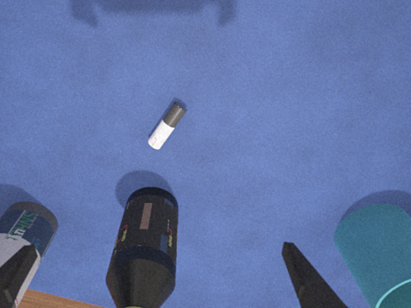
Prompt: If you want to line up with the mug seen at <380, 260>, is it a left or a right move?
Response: Should be right.

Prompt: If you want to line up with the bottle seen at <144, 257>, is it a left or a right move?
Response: Should be left.

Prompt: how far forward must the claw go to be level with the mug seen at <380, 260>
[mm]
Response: The mug seen at <380, 260>: 131 mm.

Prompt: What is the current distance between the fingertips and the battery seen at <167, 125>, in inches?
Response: About 7.4 in.

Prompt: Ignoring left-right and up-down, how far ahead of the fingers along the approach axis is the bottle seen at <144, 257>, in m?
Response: Close to 0.101 m.

